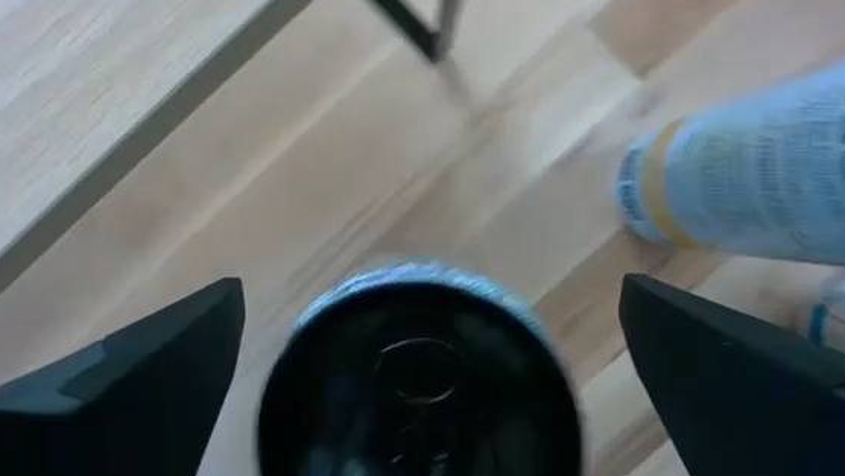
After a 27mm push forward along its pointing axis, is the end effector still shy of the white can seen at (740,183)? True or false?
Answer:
True.
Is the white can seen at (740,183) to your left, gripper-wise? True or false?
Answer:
False.
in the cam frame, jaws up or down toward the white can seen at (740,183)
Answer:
Up.
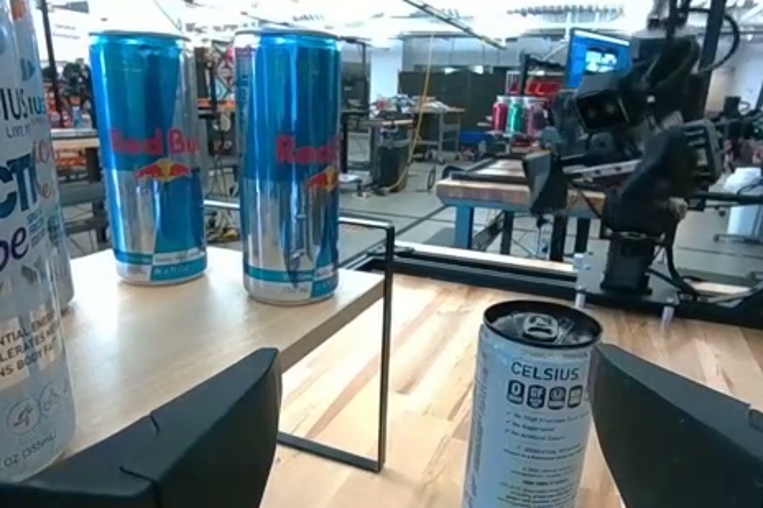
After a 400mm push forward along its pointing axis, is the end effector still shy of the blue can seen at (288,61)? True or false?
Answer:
False.
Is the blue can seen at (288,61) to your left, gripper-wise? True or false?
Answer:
True.
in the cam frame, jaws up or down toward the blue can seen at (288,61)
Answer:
Up.
